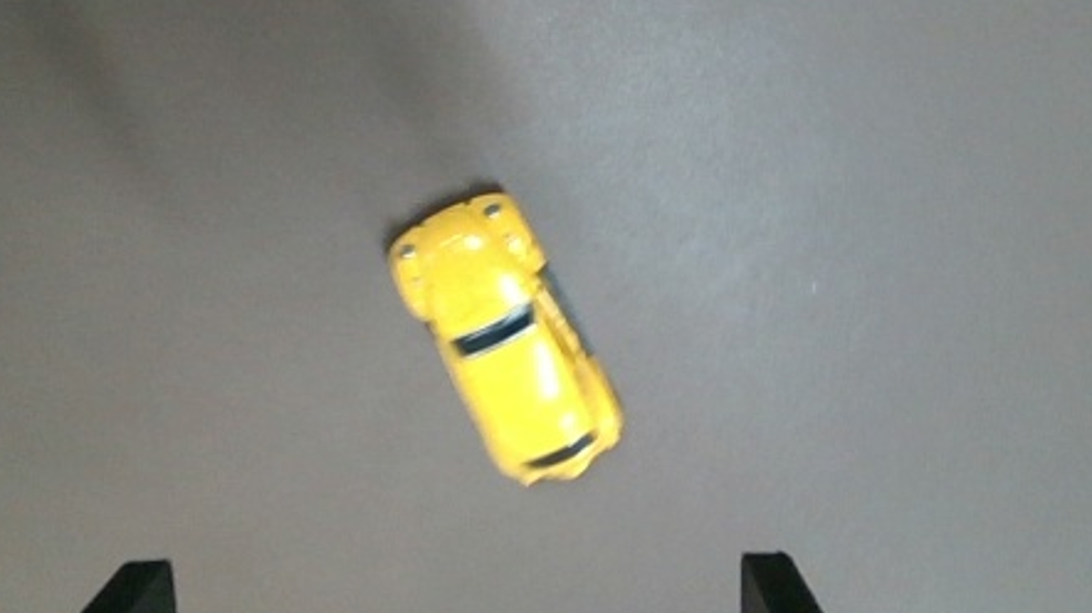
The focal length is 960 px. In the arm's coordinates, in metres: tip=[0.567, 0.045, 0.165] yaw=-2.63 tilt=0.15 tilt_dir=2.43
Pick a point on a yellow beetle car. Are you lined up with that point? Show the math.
Yellow beetle car: at (473, 275)
Going straight down, the gripper lands at: (462, 300)
Error right in the image ≈ 0.003 m
Error up in the image ≈ 0.007 m
Image right, in the arm's axes = (cos(yaw), sin(yaw)) = (cos(-2.63), sin(-2.63)) = (-0.872, -0.490)
Image up, in the arm's axes = (-sin(yaw), cos(yaw)) = (0.490, -0.872)
Move = error right × image right + error up × image up = 0.003 × (-0.872, -0.490) + 0.007 × (0.490, -0.872) = (0.001, -0.008) m
New position = tip + move = (0.567, 0.045) + (0.001, -0.008) = (0.568, 0.037) m
Distance to move = √(0.001² + (-0.008)²) = 0.008 m
Lined up (within 0.02 m)? 0.008 < 0.02, so yes
